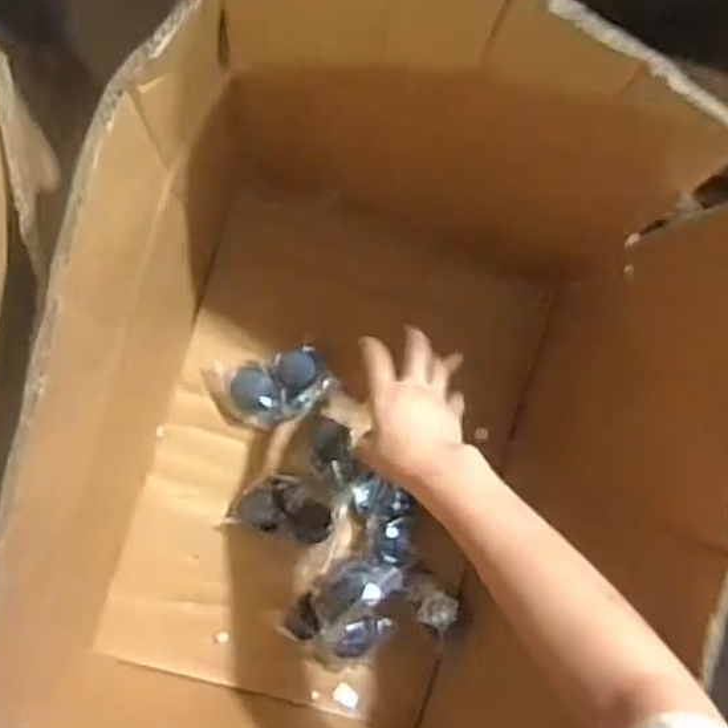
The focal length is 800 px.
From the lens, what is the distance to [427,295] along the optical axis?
94.0cm

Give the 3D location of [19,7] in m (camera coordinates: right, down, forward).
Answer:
(-0.329, -0.339, 0.855)

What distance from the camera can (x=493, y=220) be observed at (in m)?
0.89

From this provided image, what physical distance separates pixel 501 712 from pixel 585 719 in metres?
0.38

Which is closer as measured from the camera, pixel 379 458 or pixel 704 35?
pixel 379 458

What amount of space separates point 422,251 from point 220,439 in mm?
309

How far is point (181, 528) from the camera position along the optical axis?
33.35 inches

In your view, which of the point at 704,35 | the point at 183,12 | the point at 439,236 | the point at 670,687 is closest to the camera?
the point at 670,687

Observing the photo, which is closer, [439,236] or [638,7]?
[638,7]

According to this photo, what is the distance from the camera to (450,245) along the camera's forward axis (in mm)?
918

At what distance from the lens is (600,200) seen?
824 millimetres

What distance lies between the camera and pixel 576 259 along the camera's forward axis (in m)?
0.86

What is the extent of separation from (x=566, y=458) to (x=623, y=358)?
5.24 inches

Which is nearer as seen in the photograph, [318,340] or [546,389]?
[546,389]

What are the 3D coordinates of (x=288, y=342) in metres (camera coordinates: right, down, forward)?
(-0.086, -0.021, 0.973)

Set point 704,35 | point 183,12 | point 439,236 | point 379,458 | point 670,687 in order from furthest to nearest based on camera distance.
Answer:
1. point 439,236
2. point 704,35
3. point 379,458
4. point 183,12
5. point 670,687

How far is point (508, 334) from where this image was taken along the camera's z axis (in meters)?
0.91

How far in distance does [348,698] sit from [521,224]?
54.6 centimetres

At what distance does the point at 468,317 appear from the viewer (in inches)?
36.39

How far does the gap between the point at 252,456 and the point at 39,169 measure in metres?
0.38

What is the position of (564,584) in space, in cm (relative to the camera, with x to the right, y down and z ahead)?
(12.6, 13.8, 47.9)

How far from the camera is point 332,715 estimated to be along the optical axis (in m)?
0.82

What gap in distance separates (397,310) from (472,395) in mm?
135
